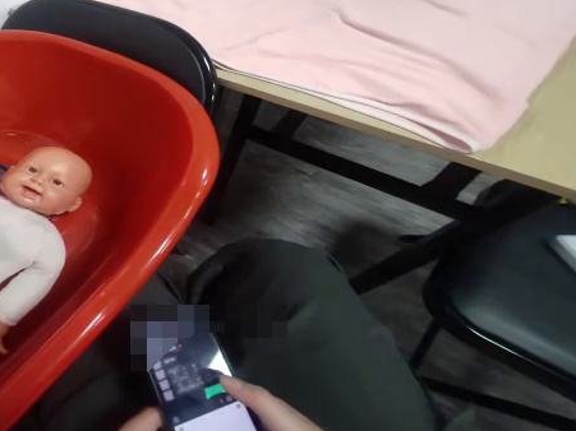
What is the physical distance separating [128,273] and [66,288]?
173 millimetres

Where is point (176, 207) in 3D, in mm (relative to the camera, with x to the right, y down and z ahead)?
(-95, -3, 418)

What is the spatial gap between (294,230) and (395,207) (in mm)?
318

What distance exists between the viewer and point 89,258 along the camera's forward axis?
0.516m

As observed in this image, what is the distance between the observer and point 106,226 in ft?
1.736

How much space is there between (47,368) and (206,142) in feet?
0.989

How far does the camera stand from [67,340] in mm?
335

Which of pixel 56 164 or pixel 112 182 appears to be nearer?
pixel 56 164

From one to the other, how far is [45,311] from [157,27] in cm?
48.3

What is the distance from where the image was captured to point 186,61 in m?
0.460

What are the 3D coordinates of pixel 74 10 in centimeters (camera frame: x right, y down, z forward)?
(-25.1, -36.8, 45.9)

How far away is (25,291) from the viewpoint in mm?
459

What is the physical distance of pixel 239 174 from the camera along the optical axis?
4.175ft

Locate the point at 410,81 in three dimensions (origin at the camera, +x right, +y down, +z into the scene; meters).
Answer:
(0.132, -0.197, 0.537)

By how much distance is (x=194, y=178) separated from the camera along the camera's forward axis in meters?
0.425

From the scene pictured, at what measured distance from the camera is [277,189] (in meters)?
1.293

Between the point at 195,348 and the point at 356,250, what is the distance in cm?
92.6

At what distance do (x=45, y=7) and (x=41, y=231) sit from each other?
1.441 feet

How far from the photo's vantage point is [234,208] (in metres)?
1.203
